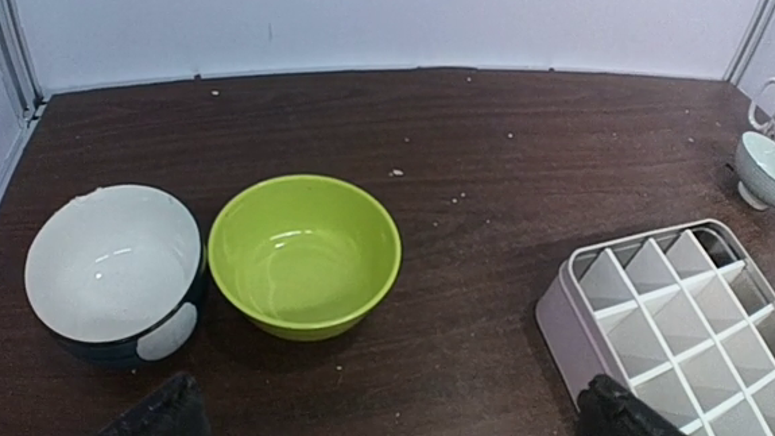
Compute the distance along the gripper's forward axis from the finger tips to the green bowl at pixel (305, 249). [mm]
Roughly 190 mm ahead of the tips.
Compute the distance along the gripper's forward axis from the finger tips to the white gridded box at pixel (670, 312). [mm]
Roughly 138 mm ahead of the tips.
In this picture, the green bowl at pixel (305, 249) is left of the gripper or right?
Left.
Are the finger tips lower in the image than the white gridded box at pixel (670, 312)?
Yes.
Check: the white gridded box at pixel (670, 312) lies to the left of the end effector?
No.
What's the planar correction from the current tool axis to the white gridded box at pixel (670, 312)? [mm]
The gripper should go 192 mm right and 110 mm down.
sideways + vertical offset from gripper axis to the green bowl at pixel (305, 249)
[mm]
In the gripper frame, pointing the fingers straight at the green bowl at pixel (305, 249) calls for a shift of 60 mm left and 86 mm down.
